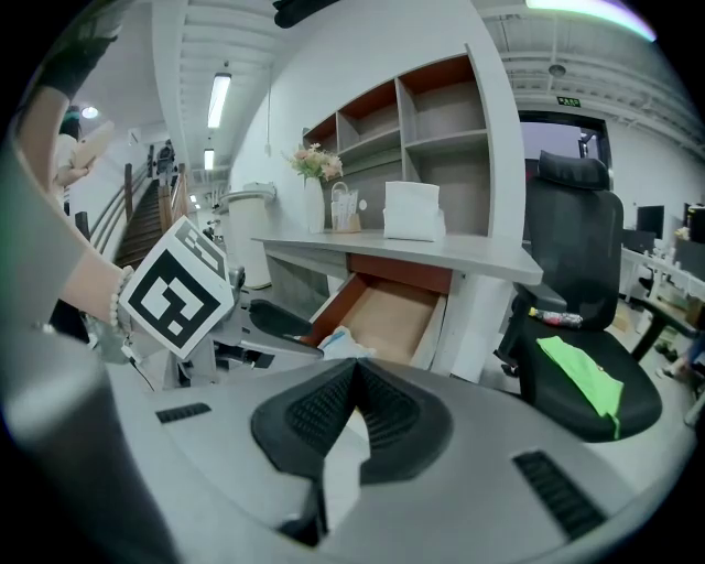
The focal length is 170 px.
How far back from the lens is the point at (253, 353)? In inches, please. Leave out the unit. 5.6
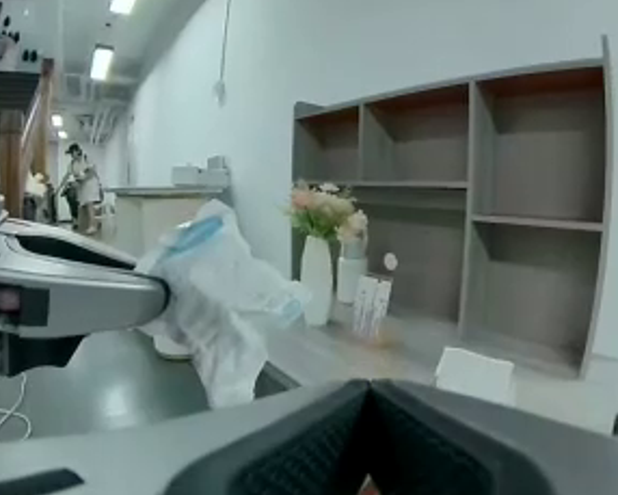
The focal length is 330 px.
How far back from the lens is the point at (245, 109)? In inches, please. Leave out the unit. 62.8
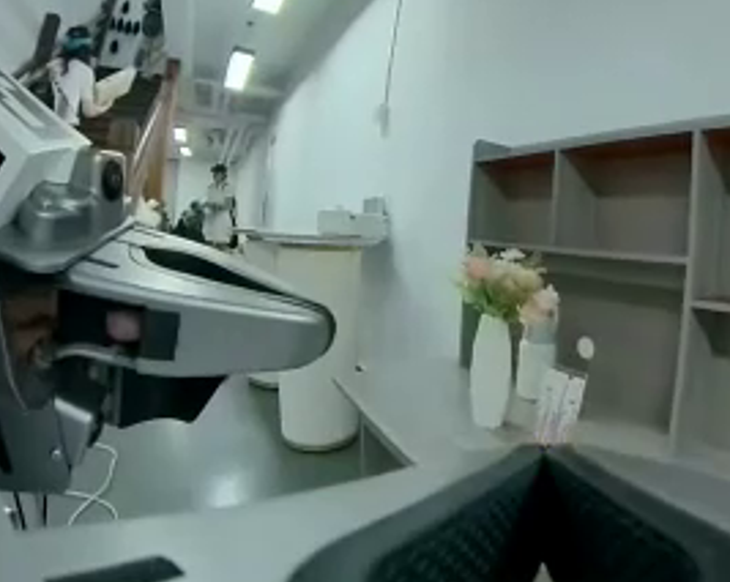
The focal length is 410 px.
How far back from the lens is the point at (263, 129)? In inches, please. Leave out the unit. 212.3
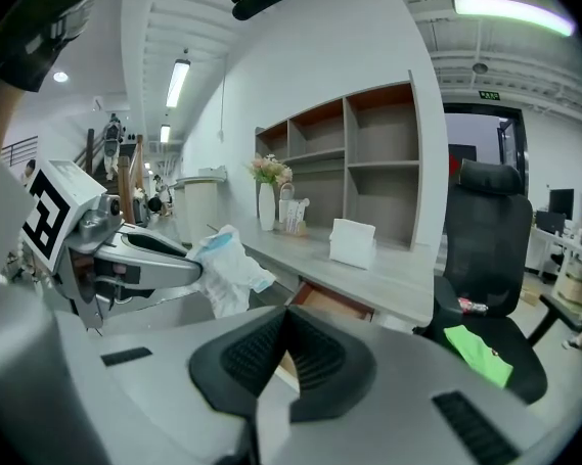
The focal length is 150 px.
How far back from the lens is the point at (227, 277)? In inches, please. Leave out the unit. 6.0
